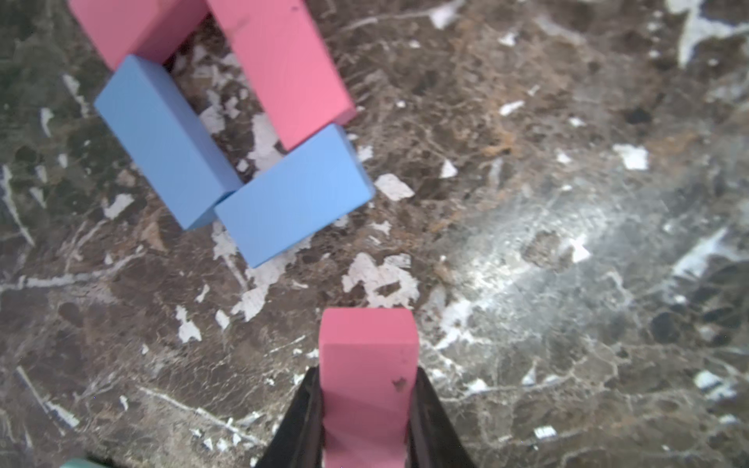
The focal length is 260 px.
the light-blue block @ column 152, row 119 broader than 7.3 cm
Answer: no
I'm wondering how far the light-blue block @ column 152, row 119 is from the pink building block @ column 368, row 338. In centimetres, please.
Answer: Roughly 11.4 cm.
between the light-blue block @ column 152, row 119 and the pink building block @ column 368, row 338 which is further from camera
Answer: Looks like the light-blue block.
